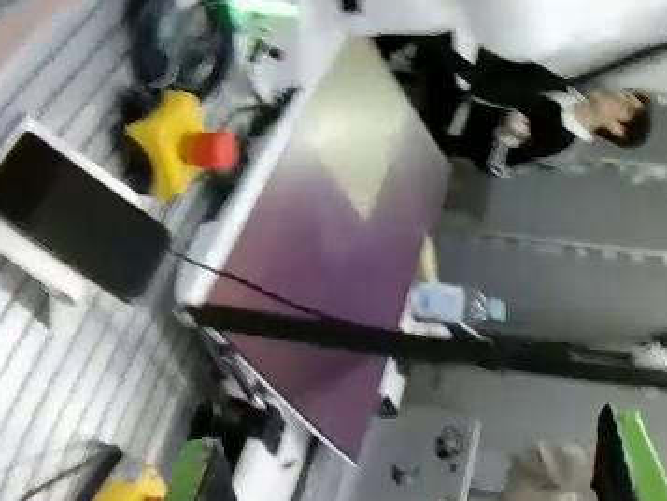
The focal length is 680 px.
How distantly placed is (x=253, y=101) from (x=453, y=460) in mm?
591

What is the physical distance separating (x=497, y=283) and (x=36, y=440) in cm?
263.2

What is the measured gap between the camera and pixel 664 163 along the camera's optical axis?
10.558 feet

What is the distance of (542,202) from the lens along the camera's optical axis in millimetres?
3187

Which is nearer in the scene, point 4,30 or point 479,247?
point 4,30

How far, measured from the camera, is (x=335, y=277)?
87.7cm

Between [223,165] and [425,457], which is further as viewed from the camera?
[425,457]

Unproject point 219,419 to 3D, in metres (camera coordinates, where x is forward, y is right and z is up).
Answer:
(0.743, -0.131, -0.191)

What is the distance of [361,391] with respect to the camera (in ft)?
2.993

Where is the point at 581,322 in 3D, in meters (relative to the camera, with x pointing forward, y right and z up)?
(2.772, 1.072, -0.310)

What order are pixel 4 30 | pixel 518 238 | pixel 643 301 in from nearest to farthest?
1. pixel 4 30
2. pixel 643 301
3. pixel 518 238

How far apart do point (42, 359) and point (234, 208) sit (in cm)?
28.0

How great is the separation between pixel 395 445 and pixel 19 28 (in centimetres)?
86.5

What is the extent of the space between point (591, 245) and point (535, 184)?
0.456m

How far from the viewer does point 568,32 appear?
594mm

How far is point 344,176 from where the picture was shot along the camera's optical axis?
923 millimetres

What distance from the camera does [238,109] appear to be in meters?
0.793

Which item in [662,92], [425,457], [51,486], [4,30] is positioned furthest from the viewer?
[662,92]

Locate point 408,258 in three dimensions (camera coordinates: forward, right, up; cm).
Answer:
(104.1, 11.5, -1.3)

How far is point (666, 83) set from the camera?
3483 mm

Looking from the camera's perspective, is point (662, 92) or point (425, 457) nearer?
point (425, 457)

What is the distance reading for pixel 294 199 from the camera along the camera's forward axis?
0.820 metres

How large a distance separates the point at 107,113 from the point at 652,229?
2.959 meters
